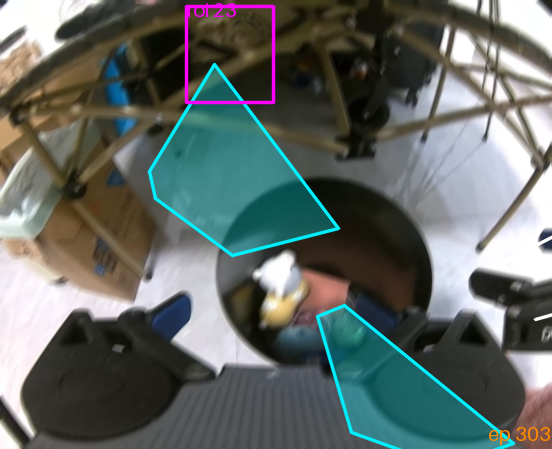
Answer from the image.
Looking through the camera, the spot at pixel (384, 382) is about 5.1 cm away.
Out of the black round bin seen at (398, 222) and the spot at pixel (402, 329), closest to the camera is the spot at pixel (402, 329).
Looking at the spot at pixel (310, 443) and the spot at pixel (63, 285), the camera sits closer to the spot at pixel (310, 443).
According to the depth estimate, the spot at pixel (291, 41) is 18.3 cm from the camera.
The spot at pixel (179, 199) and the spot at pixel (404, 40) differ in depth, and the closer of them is the spot at pixel (404, 40).
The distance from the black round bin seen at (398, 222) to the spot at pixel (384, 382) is 26.0 cm.
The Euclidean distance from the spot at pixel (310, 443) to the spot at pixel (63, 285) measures 82.0 cm.
